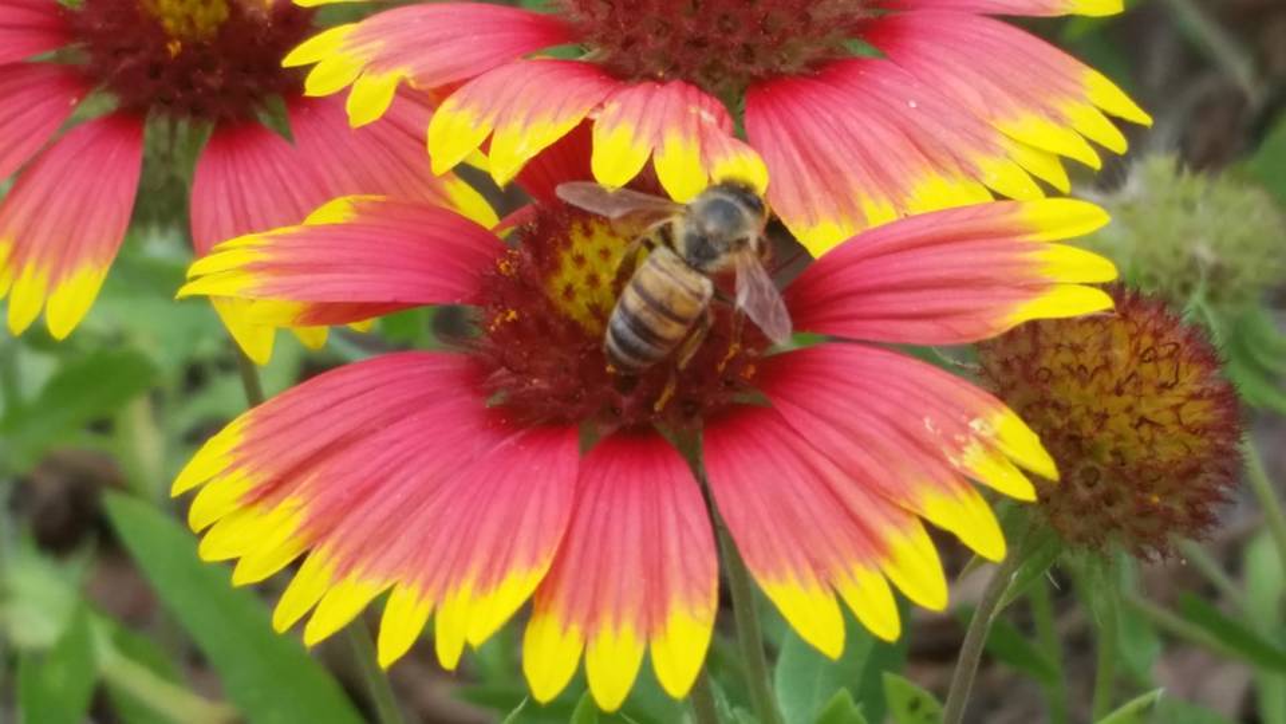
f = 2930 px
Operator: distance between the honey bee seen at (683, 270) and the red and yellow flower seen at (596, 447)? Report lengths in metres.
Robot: The distance separating the honey bee seen at (683, 270) and the red and yellow flower seen at (596, 447) is roughly 0.012 m.
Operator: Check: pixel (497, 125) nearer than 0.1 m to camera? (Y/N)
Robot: N
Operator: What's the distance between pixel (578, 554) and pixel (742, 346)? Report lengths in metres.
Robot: Between pixel (578, 554) and pixel (742, 346), the distance is 0.022 m.
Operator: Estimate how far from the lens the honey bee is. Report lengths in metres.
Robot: The honey bee lies at roughly 0.179 m from the camera.
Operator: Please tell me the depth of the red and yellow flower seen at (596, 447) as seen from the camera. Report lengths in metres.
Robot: Relative to the camera, the red and yellow flower seen at (596, 447) sits at a depth of 0.178 m.
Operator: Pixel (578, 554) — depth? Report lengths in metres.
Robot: The scene depth at pixel (578, 554) is 0.169 m.
